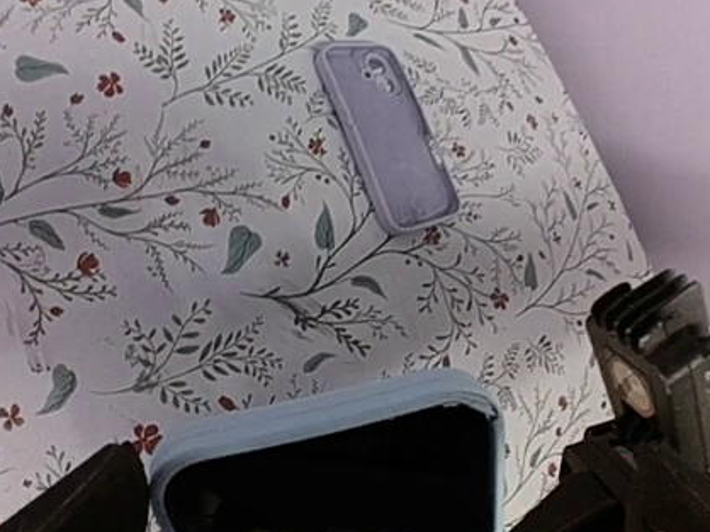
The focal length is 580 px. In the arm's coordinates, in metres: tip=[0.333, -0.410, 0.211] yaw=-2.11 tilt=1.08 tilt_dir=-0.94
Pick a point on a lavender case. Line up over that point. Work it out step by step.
Lavender case: pixel (401, 167)
Going straight down, the gripper lands at: (339, 484)
Error right in the picture ≈ 0.159 m
Error up in the picture ≈ 0.219 m
Picture right, in the arm's axes = (cos(yaw), sin(yaw)) = (cos(-2.11), sin(-2.11)) = (-0.513, -0.858)
Picture up, in the arm's axes = (-sin(yaw), cos(yaw)) = (0.858, -0.513)
Move = error right · picture right + error up · picture up = 0.159 · (-0.513, -0.858) + 0.219 · (0.858, -0.513) = (0.106, -0.249) m
Goal = tip + move = (0.333, -0.410) + (0.106, -0.249) = (0.439, -0.659) m
Distance to move = √(0.106² + (-0.249)²) = 0.271 m
Lined up to begin with (within 0.02 m)? 0.271 ≥ 0.02, so no
